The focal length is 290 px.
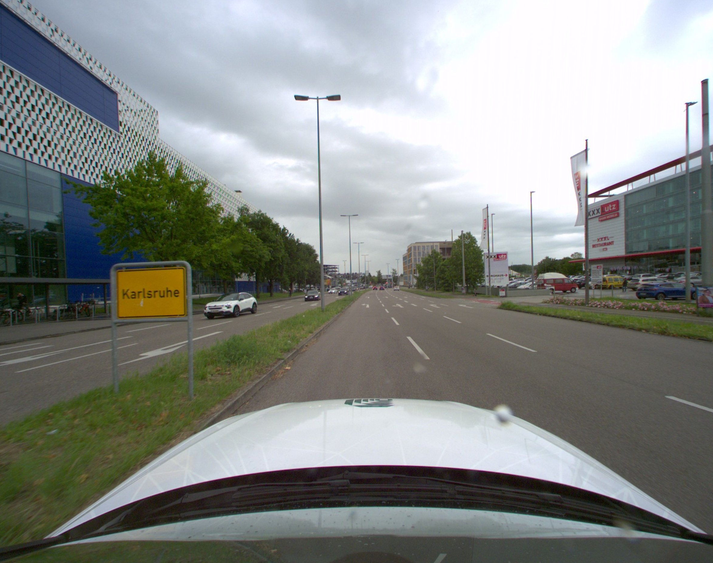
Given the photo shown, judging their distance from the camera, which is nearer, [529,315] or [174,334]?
[174,334]

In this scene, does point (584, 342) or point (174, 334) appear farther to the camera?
point (174, 334)

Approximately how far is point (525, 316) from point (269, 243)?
40.9 meters

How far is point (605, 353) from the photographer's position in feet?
21.6

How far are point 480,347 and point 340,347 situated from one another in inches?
144

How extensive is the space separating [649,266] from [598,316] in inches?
3414

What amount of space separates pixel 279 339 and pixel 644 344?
975 centimetres

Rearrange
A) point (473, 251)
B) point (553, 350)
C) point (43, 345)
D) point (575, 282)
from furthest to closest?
point (473, 251) → point (575, 282) → point (43, 345) → point (553, 350)

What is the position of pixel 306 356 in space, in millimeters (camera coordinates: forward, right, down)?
(6568, -1116, 1675)

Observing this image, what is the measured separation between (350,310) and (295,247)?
41.9 metres

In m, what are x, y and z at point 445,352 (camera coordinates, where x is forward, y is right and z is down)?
(6.93, 2.14, 1.68)

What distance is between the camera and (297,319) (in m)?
12.2

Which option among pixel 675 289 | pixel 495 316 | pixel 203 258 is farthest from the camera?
pixel 203 258

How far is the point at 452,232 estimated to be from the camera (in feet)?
171

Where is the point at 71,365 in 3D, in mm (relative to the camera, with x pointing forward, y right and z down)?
(6375, -6050, 1769)

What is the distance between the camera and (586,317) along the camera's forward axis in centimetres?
1290

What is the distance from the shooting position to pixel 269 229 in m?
52.4

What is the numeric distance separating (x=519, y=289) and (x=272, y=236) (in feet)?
129

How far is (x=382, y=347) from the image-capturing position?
747 centimetres

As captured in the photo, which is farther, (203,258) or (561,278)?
(561,278)

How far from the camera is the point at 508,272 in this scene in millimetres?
37256

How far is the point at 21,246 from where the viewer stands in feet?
133

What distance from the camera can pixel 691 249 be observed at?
6039 cm
